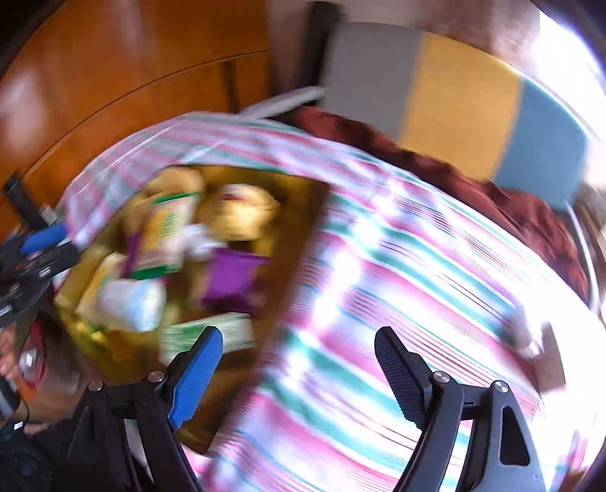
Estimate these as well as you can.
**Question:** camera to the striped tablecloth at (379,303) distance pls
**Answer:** The distance from the camera to the striped tablecloth at (379,303) is 221 mm.

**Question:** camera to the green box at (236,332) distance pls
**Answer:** The distance from the camera to the green box at (236,332) is 175 mm.

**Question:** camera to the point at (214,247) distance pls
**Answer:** The distance from the camera to the point at (214,247) is 243 mm.

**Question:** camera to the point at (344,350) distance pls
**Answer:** The distance from the camera to the point at (344,350) is 196 mm.

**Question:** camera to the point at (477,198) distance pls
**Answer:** The distance from the camera to the point at (477,198) is 312 mm.

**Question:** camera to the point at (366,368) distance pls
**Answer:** The distance from the camera to the point at (366,368) is 186 mm.

